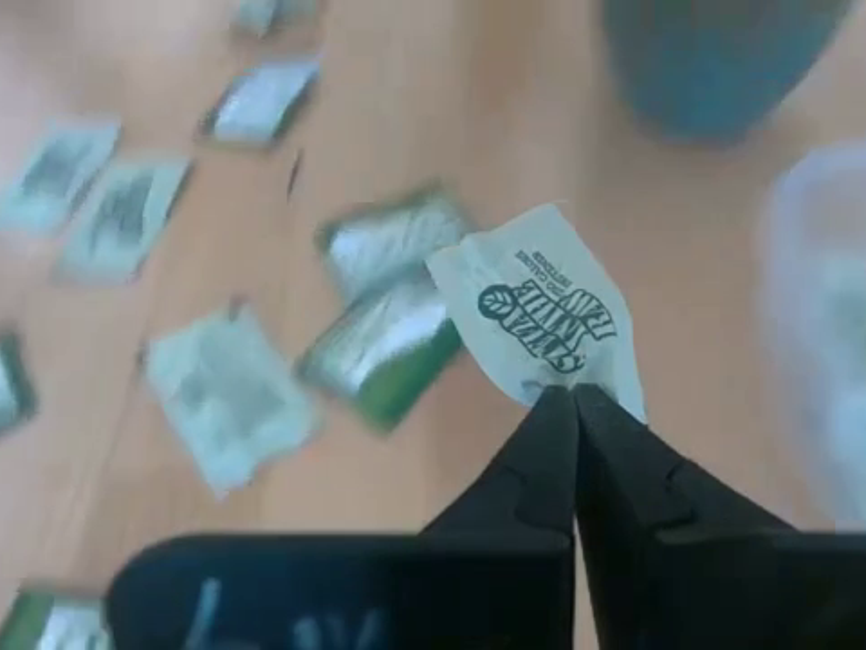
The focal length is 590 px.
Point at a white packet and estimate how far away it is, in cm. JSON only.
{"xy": [540, 315], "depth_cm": 12.4}
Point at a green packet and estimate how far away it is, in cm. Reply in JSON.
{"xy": [386, 349], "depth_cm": 18.6}
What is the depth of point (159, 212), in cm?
22.5
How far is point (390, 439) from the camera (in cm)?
16.8
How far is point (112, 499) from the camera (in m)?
0.159
